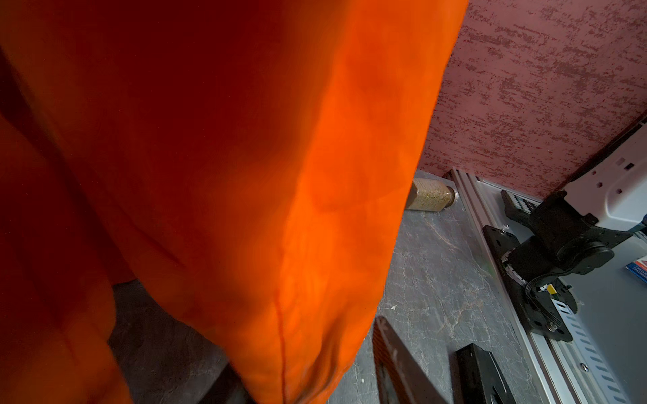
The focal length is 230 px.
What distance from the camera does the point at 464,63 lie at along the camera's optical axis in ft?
1.658

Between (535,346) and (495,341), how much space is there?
0.215 feet

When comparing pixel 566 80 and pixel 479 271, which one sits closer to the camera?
pixel 479 271

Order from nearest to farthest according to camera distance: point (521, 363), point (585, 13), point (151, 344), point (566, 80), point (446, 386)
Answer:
point (151, 344) < point (446, 386) < point (521, 363) < point (585, 13) < point (566, 80)

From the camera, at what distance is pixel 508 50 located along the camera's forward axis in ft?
1.570

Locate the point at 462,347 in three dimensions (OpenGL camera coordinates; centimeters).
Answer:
(17.4, -16.9, -27.9)

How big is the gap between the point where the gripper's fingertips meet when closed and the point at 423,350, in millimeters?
255

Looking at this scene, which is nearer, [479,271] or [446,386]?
[446,386]

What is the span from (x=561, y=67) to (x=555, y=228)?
37.9 centimetres

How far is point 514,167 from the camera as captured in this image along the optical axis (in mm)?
618

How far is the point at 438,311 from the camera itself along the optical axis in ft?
1.054

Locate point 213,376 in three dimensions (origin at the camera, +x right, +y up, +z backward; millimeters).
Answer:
(-101, -154, -212)

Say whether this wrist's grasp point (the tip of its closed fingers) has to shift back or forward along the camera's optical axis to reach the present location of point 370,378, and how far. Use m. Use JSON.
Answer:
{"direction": "forward", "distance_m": 0.149}

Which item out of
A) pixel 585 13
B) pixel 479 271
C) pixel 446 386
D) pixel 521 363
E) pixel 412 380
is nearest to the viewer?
pixel 412 380

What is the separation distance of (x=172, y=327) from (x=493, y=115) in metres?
0.729

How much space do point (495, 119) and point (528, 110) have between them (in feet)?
0.214

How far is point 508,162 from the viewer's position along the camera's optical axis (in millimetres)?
613

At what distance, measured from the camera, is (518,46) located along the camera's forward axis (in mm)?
472

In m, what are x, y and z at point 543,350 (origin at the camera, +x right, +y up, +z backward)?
(0.312, -0.197, -0.319)

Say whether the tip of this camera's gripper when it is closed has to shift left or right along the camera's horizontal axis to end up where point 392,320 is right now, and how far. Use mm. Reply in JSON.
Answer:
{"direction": "right", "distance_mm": 94}

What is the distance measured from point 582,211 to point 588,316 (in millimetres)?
213

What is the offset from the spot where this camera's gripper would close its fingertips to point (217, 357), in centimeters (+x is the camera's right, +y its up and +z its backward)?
(-10.1, -9.3, -12.9)

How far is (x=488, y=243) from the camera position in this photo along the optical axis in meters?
0.450

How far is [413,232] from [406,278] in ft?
0.345

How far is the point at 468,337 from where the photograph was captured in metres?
0.305

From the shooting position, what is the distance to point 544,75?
1.610 feet
